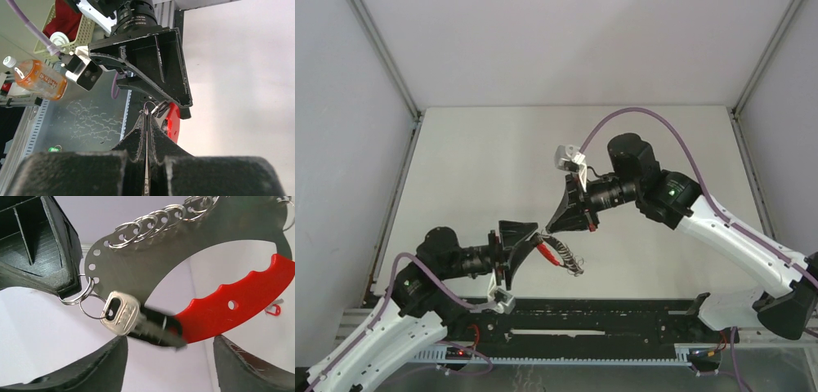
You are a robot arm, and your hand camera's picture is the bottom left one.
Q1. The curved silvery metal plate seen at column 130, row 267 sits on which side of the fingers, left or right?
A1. Confirmed: left.

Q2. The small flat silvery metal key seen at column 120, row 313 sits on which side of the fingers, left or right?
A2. Confirmed: left.

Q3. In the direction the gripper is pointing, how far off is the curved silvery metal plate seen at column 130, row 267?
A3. 18 millimetres more.

